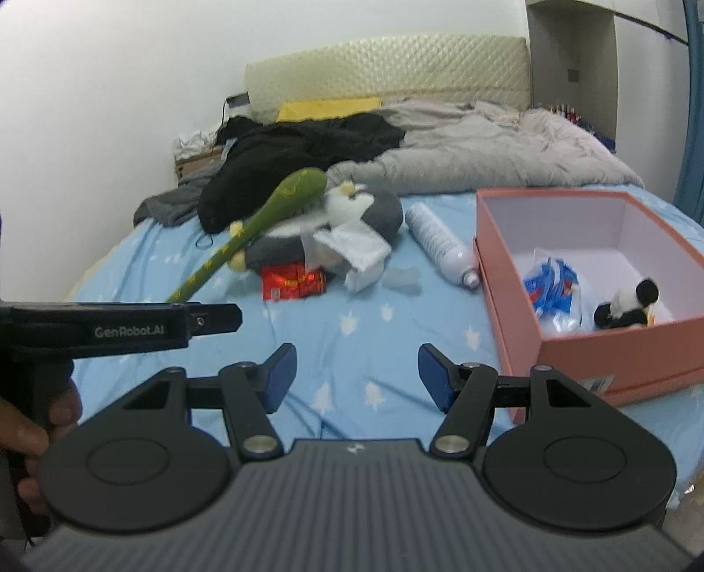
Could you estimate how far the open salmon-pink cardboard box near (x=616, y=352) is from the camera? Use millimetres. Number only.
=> 205
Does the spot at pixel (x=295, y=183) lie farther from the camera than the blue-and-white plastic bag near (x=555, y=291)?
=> yes
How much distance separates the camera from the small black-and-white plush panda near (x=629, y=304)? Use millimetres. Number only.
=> 277
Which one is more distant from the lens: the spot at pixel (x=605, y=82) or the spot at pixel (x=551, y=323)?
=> spot at pixel (x=605, y=82)
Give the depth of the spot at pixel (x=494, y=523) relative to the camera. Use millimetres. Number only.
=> 35
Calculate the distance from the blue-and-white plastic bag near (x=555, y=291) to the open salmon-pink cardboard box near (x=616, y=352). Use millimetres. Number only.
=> 162
